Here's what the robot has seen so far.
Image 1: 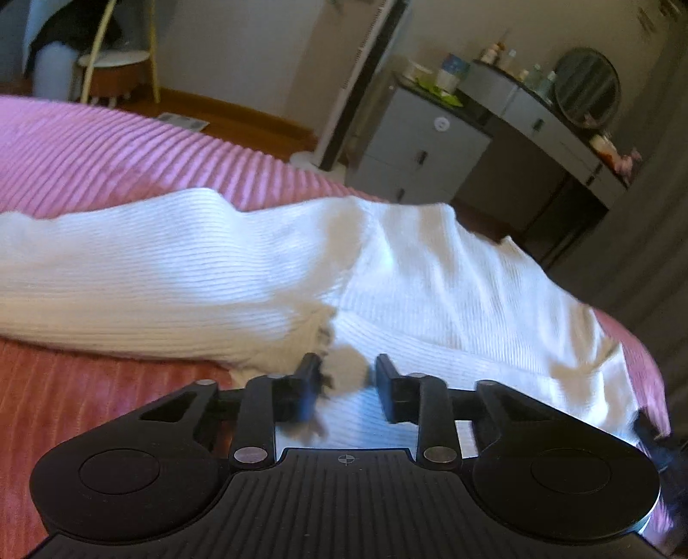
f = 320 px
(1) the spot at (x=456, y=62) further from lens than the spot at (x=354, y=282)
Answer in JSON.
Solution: {"estimate": true}
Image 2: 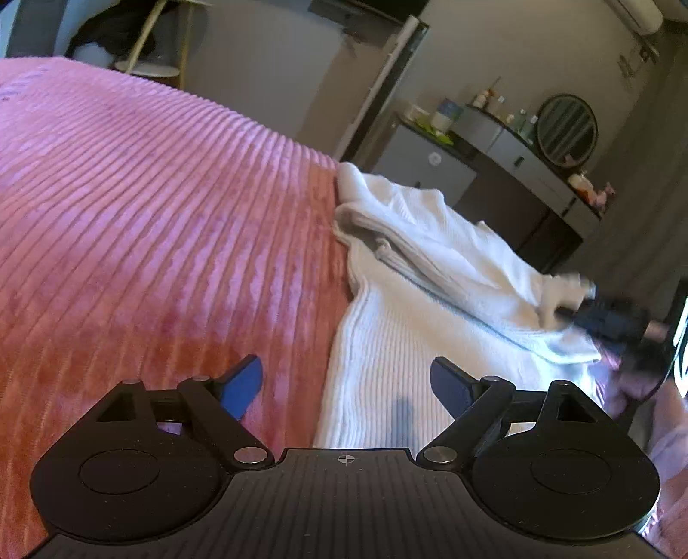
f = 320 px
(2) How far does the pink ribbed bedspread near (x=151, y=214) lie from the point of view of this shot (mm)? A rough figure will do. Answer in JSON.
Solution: {"estimate_mm": 183}
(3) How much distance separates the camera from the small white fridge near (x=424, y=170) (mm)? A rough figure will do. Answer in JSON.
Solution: {"estimate_mm": 1286}
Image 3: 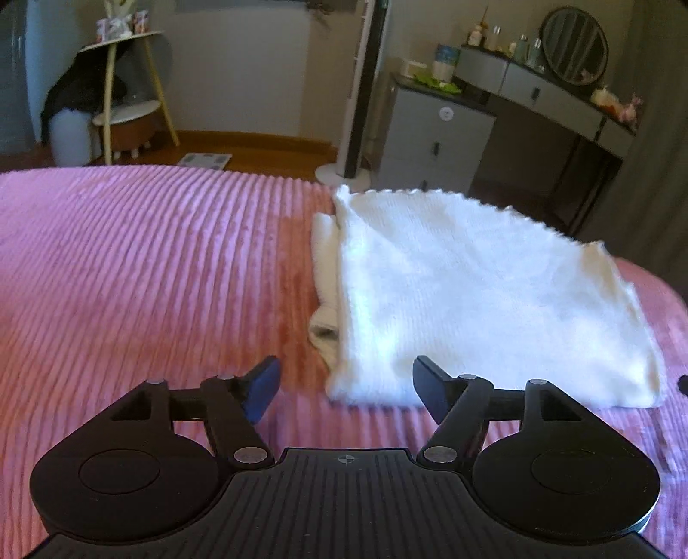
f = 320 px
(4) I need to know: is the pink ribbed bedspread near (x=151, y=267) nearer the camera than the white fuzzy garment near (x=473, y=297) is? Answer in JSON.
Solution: {"estimate": true}
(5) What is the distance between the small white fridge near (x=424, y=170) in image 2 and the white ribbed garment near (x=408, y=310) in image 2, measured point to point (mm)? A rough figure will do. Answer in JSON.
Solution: {"estimate_mm": 1196}
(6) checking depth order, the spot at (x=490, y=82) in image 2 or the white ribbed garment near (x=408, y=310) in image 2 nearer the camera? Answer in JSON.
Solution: {"estimate": "white ribbed garment near (x=408, y=310) in image 2"}
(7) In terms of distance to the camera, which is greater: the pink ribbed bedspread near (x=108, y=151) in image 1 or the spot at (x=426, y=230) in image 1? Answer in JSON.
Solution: {"estimate": "spot at (x=426, y=230) in image 1"}
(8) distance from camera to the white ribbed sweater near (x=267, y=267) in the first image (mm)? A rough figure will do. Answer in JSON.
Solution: {"estimate_mm": 198}
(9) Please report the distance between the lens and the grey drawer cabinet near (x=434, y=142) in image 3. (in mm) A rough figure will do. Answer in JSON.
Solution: {"estimate_mm": 1154}
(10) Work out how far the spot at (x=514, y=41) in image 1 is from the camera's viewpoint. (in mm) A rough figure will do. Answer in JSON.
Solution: {"estimate_mm": 998}
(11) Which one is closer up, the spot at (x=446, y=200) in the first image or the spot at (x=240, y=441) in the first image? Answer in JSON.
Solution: {"estimate": "spot at (x=240, y=441) in the first image"}
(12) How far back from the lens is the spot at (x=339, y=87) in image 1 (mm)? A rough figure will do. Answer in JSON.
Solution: {"estimate_mm": 1361}
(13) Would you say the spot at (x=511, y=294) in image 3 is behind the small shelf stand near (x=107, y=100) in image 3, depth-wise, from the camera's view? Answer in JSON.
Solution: {"estimate": false}
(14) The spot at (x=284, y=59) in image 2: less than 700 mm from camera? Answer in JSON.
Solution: {"estimate": false}
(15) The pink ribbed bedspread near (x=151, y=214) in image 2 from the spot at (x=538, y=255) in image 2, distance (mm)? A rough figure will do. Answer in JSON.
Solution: {"estimate_mm": 1993}
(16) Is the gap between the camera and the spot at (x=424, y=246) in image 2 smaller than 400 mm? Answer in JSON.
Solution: {"estimate": true}
